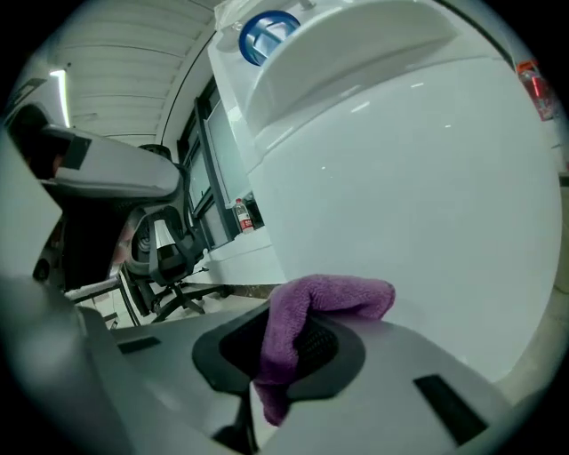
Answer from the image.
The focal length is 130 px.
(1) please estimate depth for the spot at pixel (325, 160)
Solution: It's 8.5 centimeters away.
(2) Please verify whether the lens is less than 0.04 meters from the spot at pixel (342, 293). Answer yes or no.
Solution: No
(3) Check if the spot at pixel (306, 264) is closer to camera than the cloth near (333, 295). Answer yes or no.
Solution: No
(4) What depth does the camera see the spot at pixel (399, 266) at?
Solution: Depth: 7.4 centimeters.
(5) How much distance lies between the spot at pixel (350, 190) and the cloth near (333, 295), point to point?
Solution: ~6.7 centimeters
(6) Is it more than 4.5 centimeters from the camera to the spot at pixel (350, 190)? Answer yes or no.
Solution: Yes
